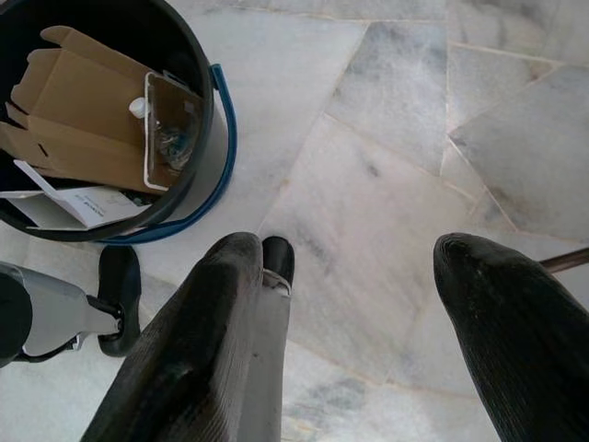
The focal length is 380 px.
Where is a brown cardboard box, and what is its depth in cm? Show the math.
Pixel: (78, 87)
Edges: (76, 179), (99, 43)
Size in the image = √((99 - 76)² + (179 - 43)²) = 138 px
Actual size ≈ 17.4 cm
Distance from the camera = focal length × actual size / size in the image = 380 × 17.4 / 138 = 47.9 cm
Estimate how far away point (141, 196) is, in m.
0.50
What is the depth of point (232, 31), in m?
0.68
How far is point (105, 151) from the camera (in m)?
0.55
